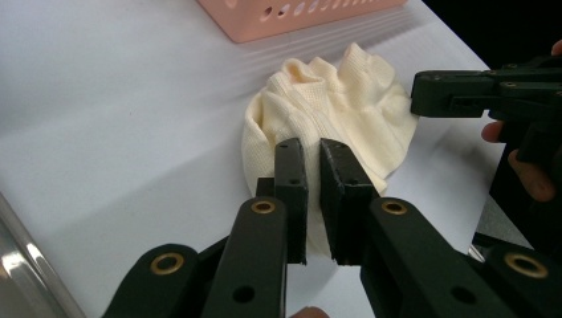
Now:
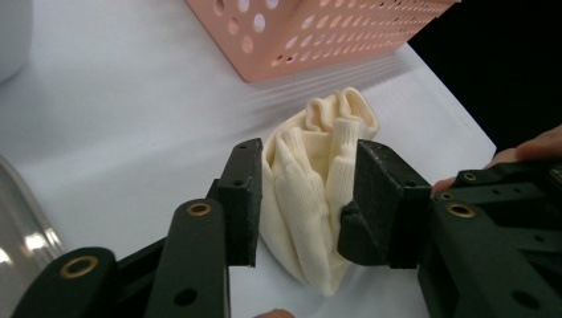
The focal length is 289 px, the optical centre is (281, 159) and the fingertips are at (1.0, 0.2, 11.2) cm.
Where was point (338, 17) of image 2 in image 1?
out of view
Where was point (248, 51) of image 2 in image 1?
[232, 5]
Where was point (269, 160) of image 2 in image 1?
[258, 120]
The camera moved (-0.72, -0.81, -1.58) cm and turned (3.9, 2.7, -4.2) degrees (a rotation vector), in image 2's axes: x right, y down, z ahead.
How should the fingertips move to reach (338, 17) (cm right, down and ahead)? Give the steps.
Match in image 1: out of view, so can't triangulate
Estimated depth ≈ 17.4 cm
Right of the camera = (x − centre x) × depth ÷ focal length = (338 − 281) × 17.4 ÷ 289 = 3.4 cm
Down from the camera = (y − centre y) × depth ÷ focal length = (17 − 159) × 17.4 ÷ 289 = -8.5 cm
From the fingertips = (right, down, depth) − fingertips = (3.4, -8.5, 17.4) − (1.0, 0.2, 11.2) = (2.4, -8.7, 6.2) cm
Would closing now pinch that exact spot? no
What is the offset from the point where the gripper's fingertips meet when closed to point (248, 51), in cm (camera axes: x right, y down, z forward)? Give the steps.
Match in image 1: (232, 5)
Lens distortion: small
Without the rotation = (232, 5) rotated by (-3.9, -2.7, 4.2) degrees = (230, 25)
Disparity in y = 25 − 51 = -26 px
Pixels from centre = 25 − 159 = -134 px
Depth = (focal length × move down − pixels from centre × move ahead) ÷ disparity = (289 × (-0.81) − (-134) × (-1.58)) ÷ (-26) = (-234.09 − 211.72) ÷ (-26) = -445.81 ÷ (-26) = 17.1 cm
Right of the camera = (x − centre x) × depth ÷ focal length = (248 − 281) × 17.1 ÷ 289 = -2.0 cm
Down from the camera = (y − centre y) × depth ÷ focal length = (51 − 159) × 17.1 ÷ 289 = -6.4 cm
From the fingertips = (right, down, depth) − fingertips = (-2.0, -6.4, 17.1) − (1.0, 0.2, 11.2) = (-3.0, -6.6, 5.9) cm
Would closing now pinch that exact spot? no
